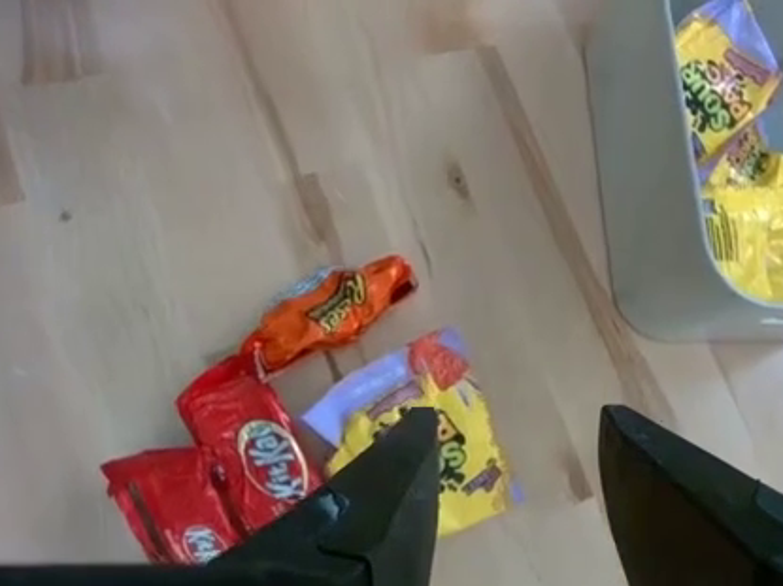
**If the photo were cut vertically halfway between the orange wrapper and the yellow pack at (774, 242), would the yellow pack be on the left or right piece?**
right

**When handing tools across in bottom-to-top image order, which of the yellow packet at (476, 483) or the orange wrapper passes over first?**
the yellow packet

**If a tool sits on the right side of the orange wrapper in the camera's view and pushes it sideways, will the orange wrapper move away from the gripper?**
yes

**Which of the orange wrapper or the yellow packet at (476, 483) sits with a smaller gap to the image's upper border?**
the orange wrapper

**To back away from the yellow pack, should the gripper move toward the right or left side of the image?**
left

